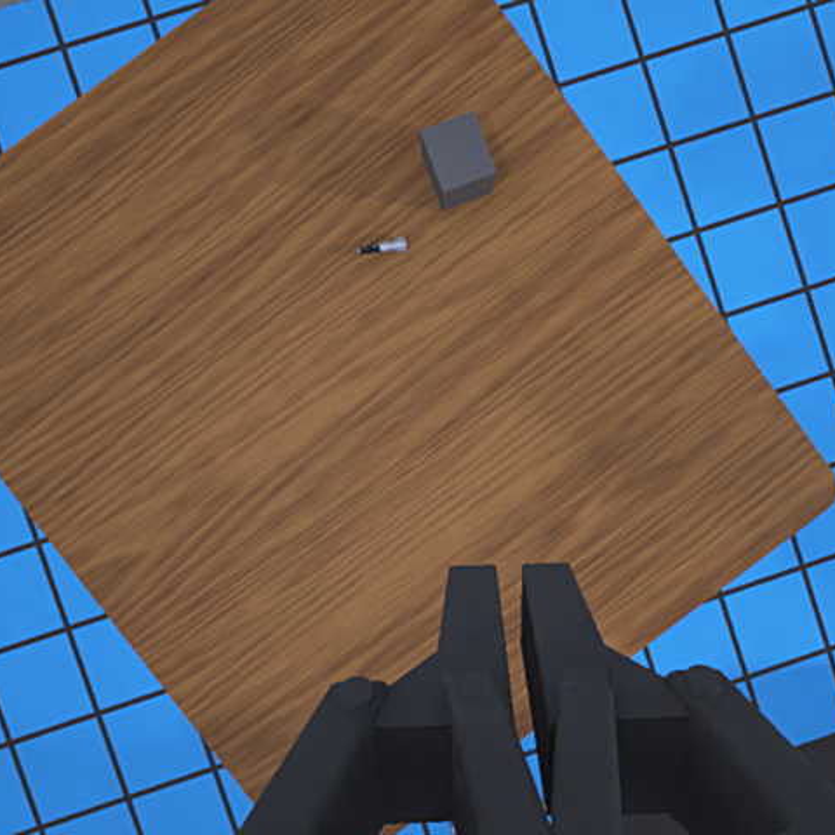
1. hey which is nearer the gripper tips, point (145,780) or the bolt near (385,247)?
bolt near (385,247)
2. How deep is the block near (458,160) relative to the fingertips, in the gripper's pointing direction? (Unit: cm)
29.7
3. Need to align with the block near (458,160): what's my horizontal and vertical correction? (Unit: cm) Positive means right and up.
[-0.1, 4.2]
4. how much sideways and how much vertical for the gripper to target point (298,620)
(Unit: cm) Use signs: + is right and up.
[-9.1, -19.3]
5. What advance is still needed to bring the fingertips level with point (298,620)? (Unit: cm)
24.0
